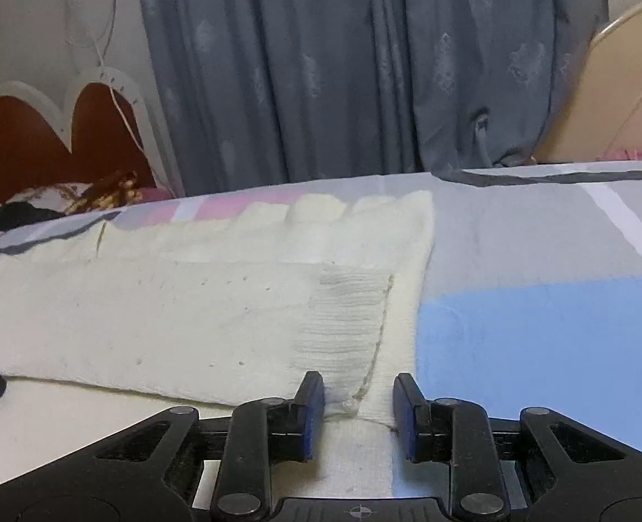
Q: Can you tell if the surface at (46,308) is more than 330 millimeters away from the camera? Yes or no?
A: No
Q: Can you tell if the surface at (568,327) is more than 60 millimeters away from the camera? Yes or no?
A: Yes
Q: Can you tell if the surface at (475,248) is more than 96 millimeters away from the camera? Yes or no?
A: Yes
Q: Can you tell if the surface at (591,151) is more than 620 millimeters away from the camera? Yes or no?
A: Yes
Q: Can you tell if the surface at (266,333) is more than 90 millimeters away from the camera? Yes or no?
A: Yes
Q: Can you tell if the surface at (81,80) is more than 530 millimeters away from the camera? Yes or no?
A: Yes
